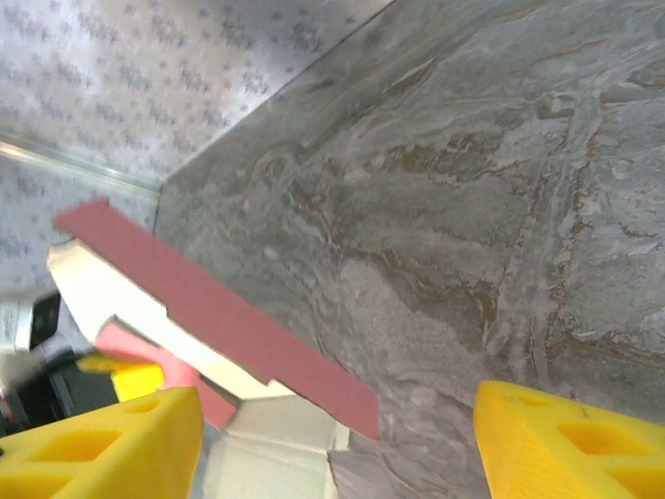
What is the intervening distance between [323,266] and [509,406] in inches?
14.20

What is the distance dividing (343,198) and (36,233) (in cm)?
63.5

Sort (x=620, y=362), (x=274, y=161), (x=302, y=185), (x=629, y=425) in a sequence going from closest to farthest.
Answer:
(x=629, y=425), (x=620, y=362), (x=302, y=185), (x=274, y=161)

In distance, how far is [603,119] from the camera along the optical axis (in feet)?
0.86

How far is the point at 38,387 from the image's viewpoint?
0.966 ft

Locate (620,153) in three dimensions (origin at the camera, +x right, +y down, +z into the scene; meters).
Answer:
(0.180, -0.061, 0.252)

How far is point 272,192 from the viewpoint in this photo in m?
0.54

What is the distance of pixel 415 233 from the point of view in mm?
355

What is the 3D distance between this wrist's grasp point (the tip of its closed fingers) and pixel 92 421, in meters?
0.05

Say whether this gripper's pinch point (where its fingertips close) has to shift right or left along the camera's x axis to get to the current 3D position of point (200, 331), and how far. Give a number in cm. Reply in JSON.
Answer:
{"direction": "left", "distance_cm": 4.2}

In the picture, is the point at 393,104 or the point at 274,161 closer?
the point at 393,104

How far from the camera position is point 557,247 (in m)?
0.27

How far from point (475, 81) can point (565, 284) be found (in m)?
0.19

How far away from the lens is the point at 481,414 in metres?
0.09

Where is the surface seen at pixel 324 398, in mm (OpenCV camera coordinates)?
(-3, 49, 134)

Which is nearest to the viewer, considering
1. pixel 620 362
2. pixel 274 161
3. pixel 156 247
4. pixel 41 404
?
pixel 156 247

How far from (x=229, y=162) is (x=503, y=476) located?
652mm

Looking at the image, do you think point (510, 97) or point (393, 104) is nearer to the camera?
point (510, 97)

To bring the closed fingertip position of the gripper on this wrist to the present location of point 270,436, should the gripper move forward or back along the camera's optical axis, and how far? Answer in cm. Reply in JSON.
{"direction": "forward", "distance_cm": 15.8}

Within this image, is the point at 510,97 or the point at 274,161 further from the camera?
the point at 274,161

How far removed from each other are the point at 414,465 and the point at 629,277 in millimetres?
197

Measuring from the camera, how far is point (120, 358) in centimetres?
32.7

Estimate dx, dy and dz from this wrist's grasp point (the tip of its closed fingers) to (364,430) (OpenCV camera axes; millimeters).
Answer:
(9, 26, 44)

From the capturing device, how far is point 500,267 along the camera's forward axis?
292mm

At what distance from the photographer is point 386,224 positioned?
15.05 inches

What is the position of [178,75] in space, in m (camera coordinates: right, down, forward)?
(-0.222, -0.249, 0.575)

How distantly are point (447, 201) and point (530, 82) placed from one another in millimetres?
108
